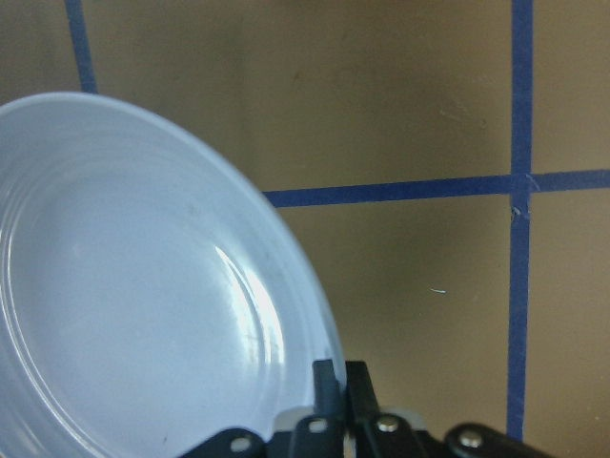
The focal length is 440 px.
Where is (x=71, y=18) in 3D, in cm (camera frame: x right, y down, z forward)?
(-13.5, -12.1, 25.3)

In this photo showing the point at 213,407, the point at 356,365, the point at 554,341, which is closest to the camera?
the point at 356,365

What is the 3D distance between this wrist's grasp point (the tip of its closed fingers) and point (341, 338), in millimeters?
112

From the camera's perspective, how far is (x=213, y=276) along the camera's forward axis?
191 mm

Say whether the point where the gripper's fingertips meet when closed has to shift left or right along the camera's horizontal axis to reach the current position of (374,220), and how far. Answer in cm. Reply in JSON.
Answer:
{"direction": "right", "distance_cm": 2.6}

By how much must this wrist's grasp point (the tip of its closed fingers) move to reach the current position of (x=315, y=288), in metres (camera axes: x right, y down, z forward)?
(-0.009, -0.035, 0.008)

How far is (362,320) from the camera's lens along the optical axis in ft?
0.87

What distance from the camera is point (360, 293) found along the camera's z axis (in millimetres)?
262

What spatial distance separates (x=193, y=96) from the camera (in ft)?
0.83

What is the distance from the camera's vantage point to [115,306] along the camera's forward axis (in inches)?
8.16

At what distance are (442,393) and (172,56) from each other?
0.25m

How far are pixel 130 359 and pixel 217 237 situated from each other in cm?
7.9

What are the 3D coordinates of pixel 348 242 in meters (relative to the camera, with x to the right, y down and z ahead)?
(0.024, 0.008, 0.257)

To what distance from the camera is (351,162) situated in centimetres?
24.6

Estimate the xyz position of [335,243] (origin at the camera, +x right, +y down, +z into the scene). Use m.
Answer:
(0.016, 0.009, 0.258)

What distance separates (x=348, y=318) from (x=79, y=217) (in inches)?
6.14

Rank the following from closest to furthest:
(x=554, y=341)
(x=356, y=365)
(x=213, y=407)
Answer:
(x=356, y=365)
(x=213, y=407)
(x=554, y=341)

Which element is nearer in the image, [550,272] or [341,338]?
[550,272]

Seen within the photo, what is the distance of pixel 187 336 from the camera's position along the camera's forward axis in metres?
0.20

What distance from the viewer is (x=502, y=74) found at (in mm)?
223

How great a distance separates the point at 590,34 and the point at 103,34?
257 millimetres

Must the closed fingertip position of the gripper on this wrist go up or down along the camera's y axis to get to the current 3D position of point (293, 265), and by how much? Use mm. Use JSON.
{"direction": "up", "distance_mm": 44}

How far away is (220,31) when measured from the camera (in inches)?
9.48

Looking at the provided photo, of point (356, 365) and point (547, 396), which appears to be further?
point (547, 396)

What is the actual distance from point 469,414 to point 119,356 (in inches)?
8.03

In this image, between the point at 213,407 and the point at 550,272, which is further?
the point at 550,272
